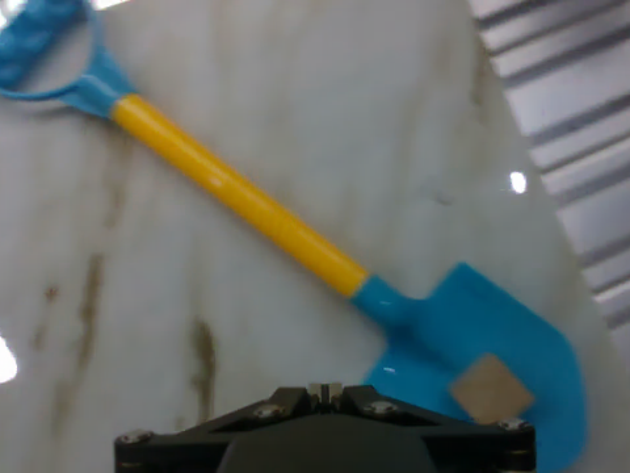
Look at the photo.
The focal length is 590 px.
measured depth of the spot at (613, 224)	34.4 cm.
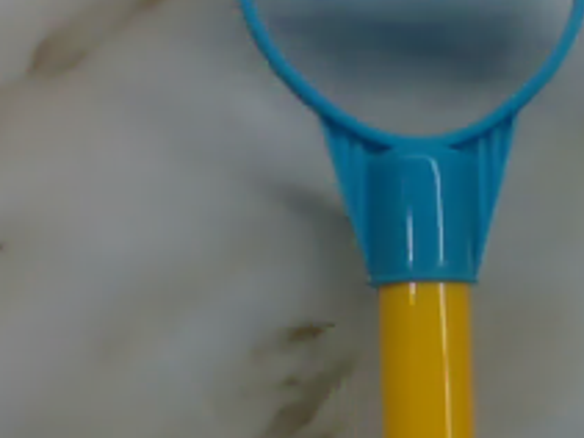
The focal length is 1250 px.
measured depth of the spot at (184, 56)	29.2 cm.
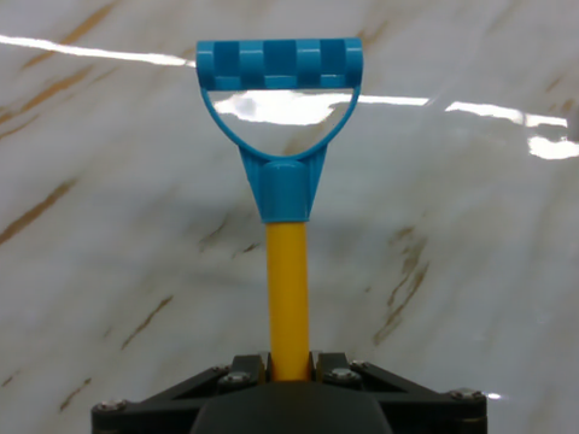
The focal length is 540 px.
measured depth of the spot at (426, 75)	36.1 cm.
